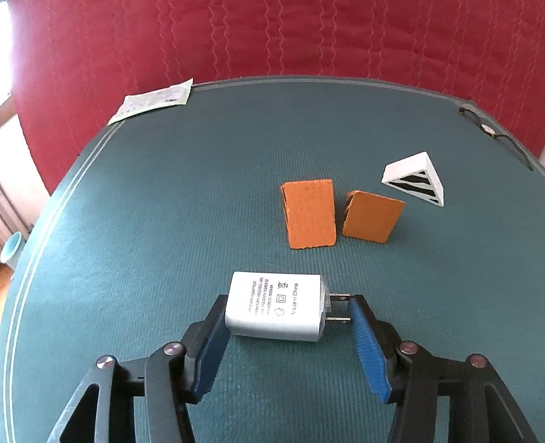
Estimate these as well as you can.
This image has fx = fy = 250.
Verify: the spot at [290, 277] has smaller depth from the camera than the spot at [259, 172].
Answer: yes
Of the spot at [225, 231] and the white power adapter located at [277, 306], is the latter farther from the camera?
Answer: no
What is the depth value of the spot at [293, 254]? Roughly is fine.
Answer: 15 cm
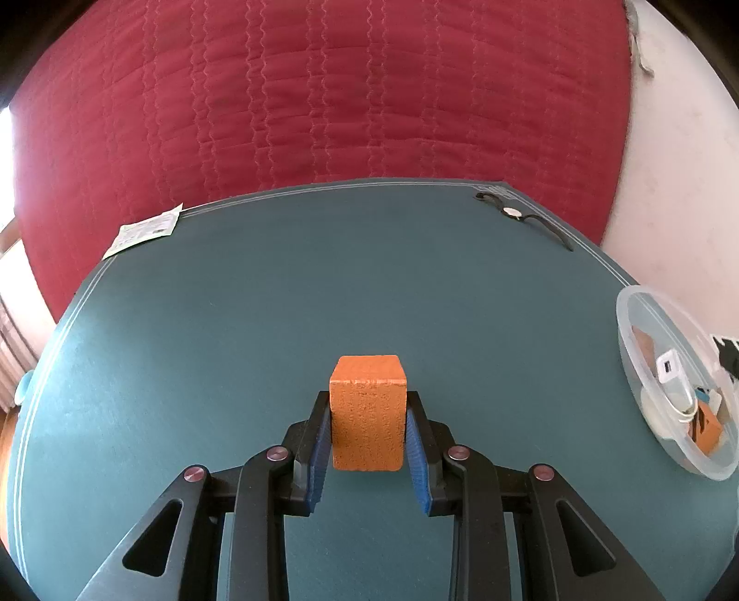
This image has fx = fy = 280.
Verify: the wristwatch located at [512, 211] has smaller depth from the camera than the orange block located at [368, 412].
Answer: no
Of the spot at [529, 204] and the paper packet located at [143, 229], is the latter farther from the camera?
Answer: no
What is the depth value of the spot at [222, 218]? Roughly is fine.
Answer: 34 cm
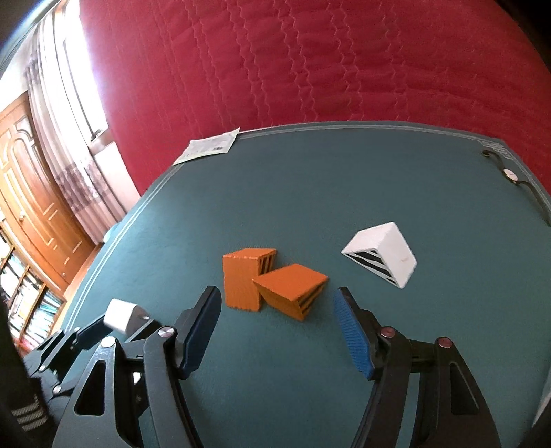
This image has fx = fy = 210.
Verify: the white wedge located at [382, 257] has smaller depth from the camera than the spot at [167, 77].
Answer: yes
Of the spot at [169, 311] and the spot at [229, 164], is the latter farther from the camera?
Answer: yes
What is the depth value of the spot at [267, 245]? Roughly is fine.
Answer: 19 cm
